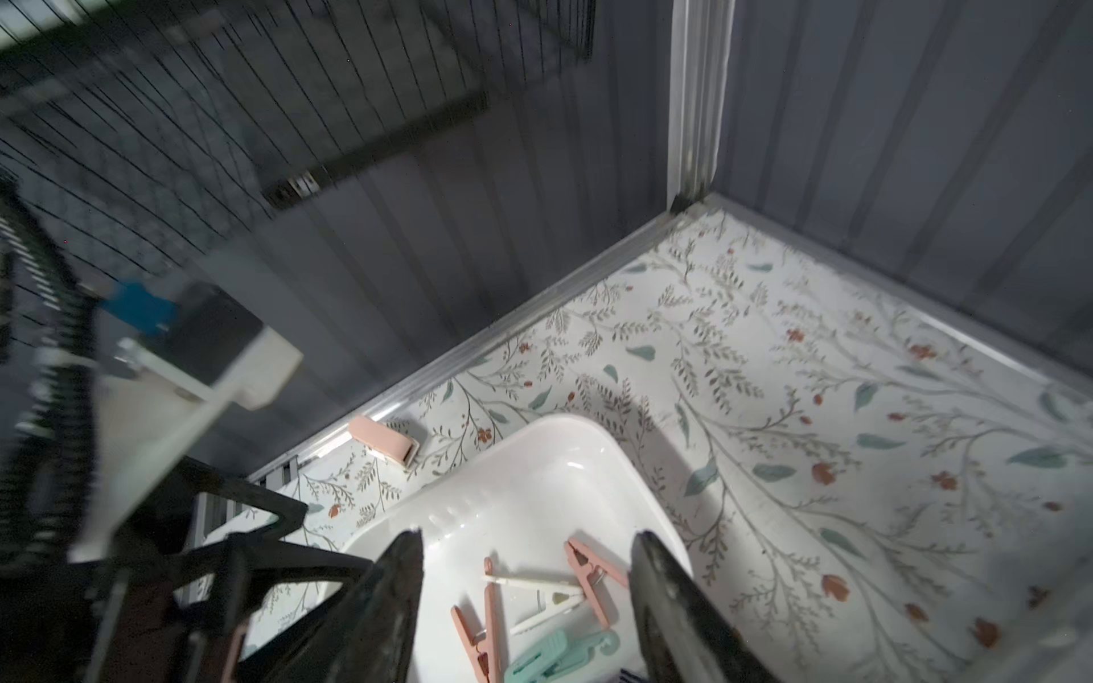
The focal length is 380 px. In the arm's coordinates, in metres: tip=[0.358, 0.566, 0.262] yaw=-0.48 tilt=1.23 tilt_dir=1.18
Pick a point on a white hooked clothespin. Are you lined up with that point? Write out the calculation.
White hooked clothespin: at (552, 589)
Spot straight below the gripper: (609, 660)
Offset right in the picture ≈ -0.037 m
Offset up in the picture ≈ 0.039 m
Picture right, in the arm's axes = (cos(yaw), sin(yaw)) = (cos(-0.48), sin(-0.48)) = (0.887, -0.462)
Picture up, in the arm's axes = (-sin(yaw), cos(yaw)) = (0.462, 0.887)
Move = offset right × picture right + offset up × picture up = -0.037 × (0.887, -0.462) + 0.039 × (0.462, 0.887) = (-0.015, 0.052) m
Target = tip + move = (0.358, 0.566) + (-0.015, 0.052) = (0.343, 0.618) m
Length of the move = √((-0.015)² + 0.052²) = 0.054 m
Lined up (within 0.02 m)? 0.054 ≥ 0.02, so no
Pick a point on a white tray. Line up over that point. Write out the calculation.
White tray: at (555, 485)
Spot straight below the gripper: (609, 660)
Offset right in the picture ≈ -0.031 m
Offset up in the picture ≈ 0.111 m
Picture right, in the arm's axes = (cos(yaw), sin(yaw)) = (cos(-0.48), sin(-0.48)) = (0.887, -0.462)
Picture up, in the arm's axes = (-sin(yaw), cos(yaw)) = (0.462, 0.887)
Move = offset right × picture right + offset up × picture up = -0.031 × (0.887, -0.462) + 0.111 × (0.462, 0.887) = (0.024, 0.113) m
Target = tip + move = (0.358, 0.566) + (0.024, 0.113) = (0.382, 0.679) m
Length of the move = √(0.024² + 0.113²) = 0.116 m
Lined up already (within 0.02 m)? 0.116 ≥ 0.02, so no
